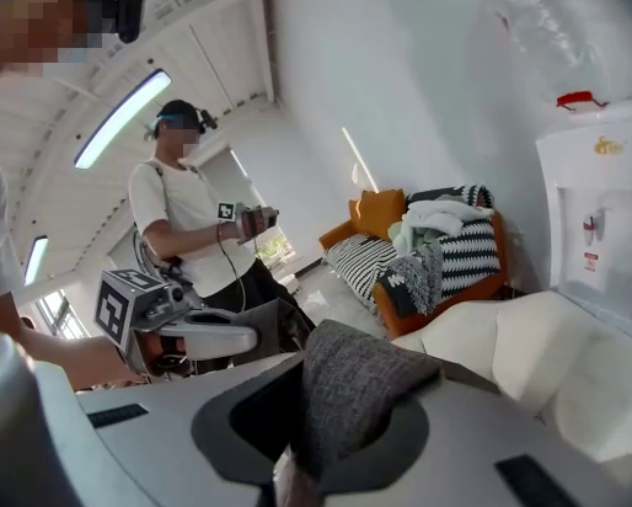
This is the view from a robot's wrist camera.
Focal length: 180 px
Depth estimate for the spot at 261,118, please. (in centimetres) Maybe 249.0 centimetres.
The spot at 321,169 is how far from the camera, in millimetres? Estimated at 2683 millimetres.
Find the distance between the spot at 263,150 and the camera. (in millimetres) The camera is 2621 millimetres from the spot at 263,150.
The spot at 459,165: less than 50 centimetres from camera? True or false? false
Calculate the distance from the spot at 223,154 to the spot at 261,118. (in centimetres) Around 83.7 centimetres, point to point.
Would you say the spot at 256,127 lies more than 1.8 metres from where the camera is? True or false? true
